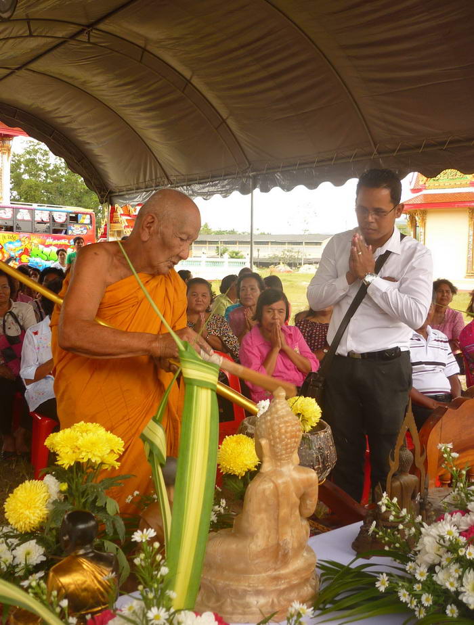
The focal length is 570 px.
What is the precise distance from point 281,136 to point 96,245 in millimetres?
3904

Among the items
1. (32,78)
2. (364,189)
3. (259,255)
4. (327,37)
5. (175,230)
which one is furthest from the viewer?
(259,255)

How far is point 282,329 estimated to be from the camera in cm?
364

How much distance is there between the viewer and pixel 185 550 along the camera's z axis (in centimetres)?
67

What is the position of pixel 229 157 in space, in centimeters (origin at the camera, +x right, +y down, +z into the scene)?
(-8, -165, 604)

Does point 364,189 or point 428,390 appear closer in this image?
point 364,189

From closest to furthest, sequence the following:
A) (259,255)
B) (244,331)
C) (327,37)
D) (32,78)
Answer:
(327,37)
(244,331)
(32,78)
(259,255)

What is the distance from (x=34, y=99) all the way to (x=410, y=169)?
4292 mm

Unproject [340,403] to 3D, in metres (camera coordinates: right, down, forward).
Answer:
(0.44, 0.39, 2.43)

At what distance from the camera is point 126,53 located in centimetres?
513

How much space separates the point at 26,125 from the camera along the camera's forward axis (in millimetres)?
6777

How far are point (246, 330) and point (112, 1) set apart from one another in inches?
105

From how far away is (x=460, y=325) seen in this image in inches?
197

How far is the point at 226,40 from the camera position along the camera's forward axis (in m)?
4.38

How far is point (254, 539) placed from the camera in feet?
3.05

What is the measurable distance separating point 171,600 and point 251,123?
5.21 metres

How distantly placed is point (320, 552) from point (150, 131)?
19.7 ft

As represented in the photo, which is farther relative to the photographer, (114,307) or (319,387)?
(319,387)

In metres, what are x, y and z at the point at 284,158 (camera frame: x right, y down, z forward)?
(0.47, -1.50, 5.55)

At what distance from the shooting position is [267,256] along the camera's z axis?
113ft

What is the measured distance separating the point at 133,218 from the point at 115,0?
23.4 feet

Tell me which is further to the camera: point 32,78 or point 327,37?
point 32,78

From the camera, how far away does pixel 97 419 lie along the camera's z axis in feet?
6.00
